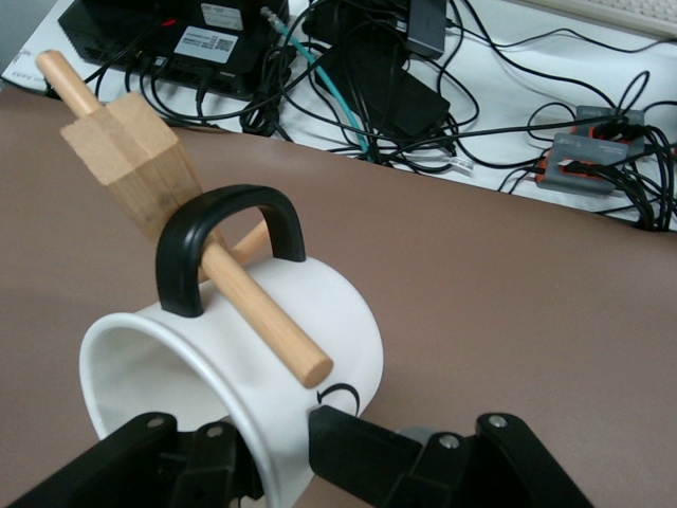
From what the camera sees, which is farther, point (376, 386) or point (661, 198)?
point (661, 198)

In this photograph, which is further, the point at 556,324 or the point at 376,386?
the point at 556,324

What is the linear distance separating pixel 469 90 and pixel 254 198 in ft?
1.837

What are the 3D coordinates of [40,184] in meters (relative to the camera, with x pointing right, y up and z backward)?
(-0.364, 0.089, -0.491)

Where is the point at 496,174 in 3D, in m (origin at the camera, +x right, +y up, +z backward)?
(0.209, 0.114, -0.551)

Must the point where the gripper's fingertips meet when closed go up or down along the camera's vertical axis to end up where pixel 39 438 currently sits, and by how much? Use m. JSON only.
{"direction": "down", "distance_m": 0.109}

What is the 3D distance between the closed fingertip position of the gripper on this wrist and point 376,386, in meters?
0.026

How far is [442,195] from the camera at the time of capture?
20.51 inches

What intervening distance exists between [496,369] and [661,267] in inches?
10.16

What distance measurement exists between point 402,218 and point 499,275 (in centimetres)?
13.3

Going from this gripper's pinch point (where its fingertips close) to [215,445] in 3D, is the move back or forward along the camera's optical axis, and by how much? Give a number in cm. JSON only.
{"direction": "back", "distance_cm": 5.6}

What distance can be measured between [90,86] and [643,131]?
74.1 cm

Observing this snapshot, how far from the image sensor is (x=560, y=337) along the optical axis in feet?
1.499

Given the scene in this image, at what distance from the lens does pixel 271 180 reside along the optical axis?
1.681 ft

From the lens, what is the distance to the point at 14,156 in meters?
0.503

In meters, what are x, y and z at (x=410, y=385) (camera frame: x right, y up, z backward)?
(0.072, -0.133, -0.427)

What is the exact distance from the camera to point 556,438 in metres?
0.415

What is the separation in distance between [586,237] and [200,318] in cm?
51.9

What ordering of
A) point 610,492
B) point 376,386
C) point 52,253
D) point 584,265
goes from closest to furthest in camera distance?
point 376,386 → point 610,492 → point 52,253 → point 584,265

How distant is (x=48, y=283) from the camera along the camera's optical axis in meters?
0.445

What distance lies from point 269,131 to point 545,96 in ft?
1.356

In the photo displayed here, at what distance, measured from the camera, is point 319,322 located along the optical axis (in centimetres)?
15.2

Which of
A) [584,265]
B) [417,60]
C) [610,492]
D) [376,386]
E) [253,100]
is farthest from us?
[417,60]

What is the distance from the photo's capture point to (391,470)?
108 millimetres

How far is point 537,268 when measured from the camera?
0.489 meters

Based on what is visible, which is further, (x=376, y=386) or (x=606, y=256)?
(x=606, y=256)

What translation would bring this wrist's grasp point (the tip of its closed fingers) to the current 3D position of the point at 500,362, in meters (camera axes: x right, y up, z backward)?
(0.183, -0.050, -0.278)
